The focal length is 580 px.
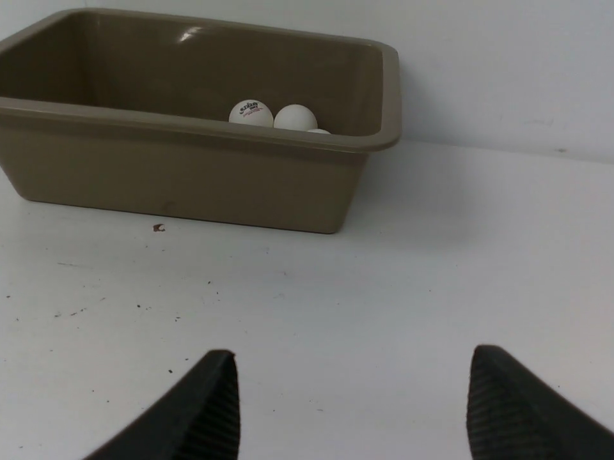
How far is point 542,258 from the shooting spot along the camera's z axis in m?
0.427

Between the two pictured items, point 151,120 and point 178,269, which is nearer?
point 151,120

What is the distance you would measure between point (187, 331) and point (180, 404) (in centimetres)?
25.5

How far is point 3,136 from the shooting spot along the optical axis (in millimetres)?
387

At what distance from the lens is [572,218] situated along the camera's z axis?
47.8cm

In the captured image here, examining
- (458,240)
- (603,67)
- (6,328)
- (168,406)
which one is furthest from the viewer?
(603,67)

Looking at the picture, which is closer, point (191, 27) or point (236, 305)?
point (236, 305)

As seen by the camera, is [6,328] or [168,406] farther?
[6,328]

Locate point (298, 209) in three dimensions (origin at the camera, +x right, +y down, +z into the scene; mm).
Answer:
(-6, -14, 409)

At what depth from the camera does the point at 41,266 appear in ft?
1.252

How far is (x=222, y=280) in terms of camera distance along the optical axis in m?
0.381

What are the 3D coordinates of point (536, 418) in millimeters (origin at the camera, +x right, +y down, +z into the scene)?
(34, 28, 84)

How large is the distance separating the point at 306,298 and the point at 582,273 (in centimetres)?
20.6

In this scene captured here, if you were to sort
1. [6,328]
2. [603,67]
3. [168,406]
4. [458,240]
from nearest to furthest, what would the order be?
[168,406] → [6,328] → [458,240] → [603,67]

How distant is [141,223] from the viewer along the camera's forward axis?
0.430 m

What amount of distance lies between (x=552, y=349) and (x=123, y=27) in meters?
0.447

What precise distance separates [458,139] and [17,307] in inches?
16.53

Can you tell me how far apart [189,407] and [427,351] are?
0.870ft

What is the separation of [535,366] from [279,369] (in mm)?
149

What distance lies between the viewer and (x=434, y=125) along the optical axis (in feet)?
1.891

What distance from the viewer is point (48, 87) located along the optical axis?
493 millimetres

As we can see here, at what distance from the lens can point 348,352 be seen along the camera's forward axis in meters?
0.333

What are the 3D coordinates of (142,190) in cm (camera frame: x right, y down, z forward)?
(-11.5, -2.7, 41.4)
